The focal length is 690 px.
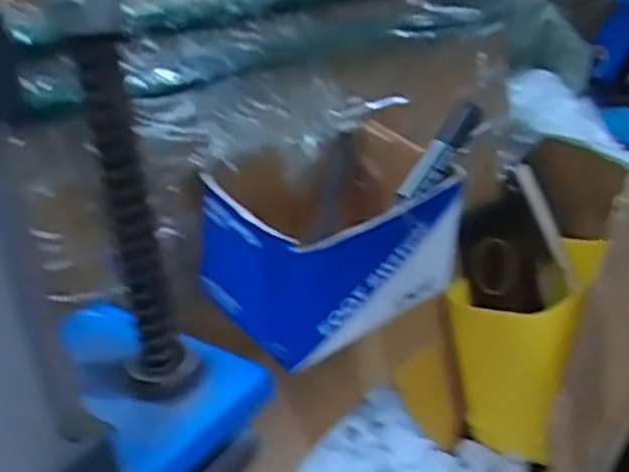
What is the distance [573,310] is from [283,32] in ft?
0.883

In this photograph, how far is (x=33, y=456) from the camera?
228 mm

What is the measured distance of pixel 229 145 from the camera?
369 millimetres

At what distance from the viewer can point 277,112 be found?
385 millimetres

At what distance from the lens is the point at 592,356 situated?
1.589 feet

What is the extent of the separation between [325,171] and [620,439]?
1.046 feet

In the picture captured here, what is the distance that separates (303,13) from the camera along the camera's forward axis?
0.384 meters

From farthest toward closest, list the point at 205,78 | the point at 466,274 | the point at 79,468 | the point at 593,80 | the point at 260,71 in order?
1. the point at 593,80
2. the point at 466,274
3. the point at 260,71
4. the point at 205,78
5. the point at 79,468

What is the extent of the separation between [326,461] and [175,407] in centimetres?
25.8

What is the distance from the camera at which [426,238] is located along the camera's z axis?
355 mm

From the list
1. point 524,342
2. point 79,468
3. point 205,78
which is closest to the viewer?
point 79,468

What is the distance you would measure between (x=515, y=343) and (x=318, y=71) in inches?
9.30

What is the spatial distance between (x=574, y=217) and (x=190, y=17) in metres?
0.407

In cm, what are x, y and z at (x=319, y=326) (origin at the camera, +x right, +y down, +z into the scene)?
(0.2, 4.4, 33.2)

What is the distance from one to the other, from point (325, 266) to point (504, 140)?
1.010ft

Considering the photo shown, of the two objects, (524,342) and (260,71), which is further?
(524,342)

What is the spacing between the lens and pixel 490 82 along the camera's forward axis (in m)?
0.539

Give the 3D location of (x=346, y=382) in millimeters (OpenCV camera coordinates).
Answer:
(21, 97, 460)

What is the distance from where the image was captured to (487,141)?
1.807ft

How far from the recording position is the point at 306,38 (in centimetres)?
39.4

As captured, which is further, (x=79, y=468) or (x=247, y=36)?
(x=247, y=36)

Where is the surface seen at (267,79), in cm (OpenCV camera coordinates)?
(-2.6, -8.7, 38.2)

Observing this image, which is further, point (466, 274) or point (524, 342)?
point (466, 274)
